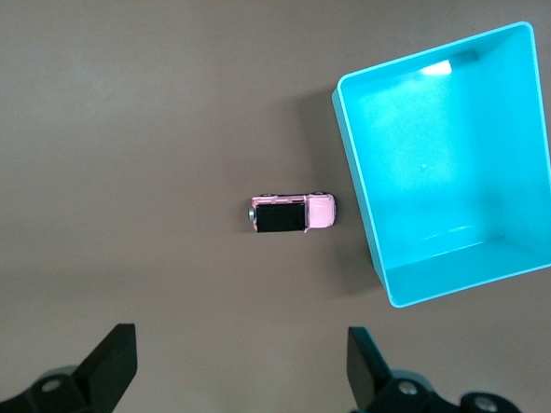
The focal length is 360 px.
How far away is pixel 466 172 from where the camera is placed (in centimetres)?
56.5

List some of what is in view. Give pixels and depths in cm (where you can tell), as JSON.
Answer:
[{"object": "pink jeep toy", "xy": [292, 214], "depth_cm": 53.0}, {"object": "teal bin", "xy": [360, 211]}]

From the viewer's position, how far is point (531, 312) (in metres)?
0.623

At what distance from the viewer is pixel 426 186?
1.868ft

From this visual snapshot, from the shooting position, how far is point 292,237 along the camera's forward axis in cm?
58.4

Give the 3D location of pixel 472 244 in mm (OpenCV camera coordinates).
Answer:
(321, 62, 592)

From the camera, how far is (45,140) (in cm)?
53.8

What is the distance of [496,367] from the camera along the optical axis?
25.32 inches

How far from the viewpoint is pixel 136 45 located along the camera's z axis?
51.4 centimetres

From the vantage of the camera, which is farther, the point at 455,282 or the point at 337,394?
the point at 337,394

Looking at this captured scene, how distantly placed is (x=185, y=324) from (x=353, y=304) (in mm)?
287

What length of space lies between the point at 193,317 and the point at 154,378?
0.138 metres

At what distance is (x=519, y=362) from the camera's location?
64.2 centimetres

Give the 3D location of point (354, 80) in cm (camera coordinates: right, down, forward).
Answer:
(10.7, -17.1, 48.8)

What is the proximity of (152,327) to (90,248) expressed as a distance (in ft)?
0.550

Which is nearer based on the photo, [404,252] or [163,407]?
[404,252]

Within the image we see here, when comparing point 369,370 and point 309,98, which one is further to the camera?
point 309,98

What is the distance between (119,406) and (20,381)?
178 millimetres
